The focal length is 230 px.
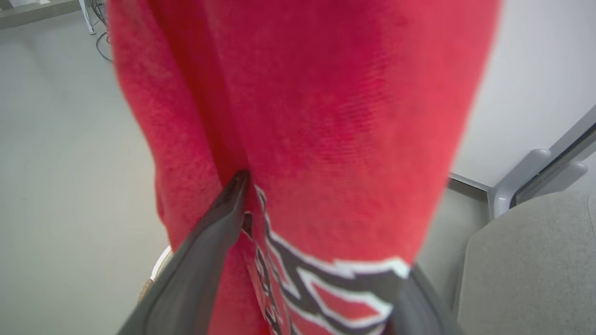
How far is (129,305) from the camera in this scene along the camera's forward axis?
1.493ft

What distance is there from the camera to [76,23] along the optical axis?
1581mm

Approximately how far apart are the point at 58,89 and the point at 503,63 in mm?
1611

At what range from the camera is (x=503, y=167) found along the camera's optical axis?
22.27 inches

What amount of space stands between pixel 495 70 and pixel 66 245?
1048 mm

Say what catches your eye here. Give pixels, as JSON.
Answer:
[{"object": "jersey", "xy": [326, 116]}]

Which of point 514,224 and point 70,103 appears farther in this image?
point 70,103

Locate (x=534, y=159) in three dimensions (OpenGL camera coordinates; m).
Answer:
(0.567, 0.020, -0.512)

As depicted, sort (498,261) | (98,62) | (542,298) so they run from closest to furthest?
(542,298)
(498,261)
(98,62)

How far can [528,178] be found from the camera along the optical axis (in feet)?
1.797

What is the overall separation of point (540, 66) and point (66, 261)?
109.2cm

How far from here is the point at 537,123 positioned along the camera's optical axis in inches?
18.51

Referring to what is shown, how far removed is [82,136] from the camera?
0.787 m

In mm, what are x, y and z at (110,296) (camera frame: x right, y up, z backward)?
(-391, -272, -463)

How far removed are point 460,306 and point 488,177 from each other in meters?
0.399

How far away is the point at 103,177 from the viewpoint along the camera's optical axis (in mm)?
671

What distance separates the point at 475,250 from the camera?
0.417 metres

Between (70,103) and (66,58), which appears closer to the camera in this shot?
(70,103)
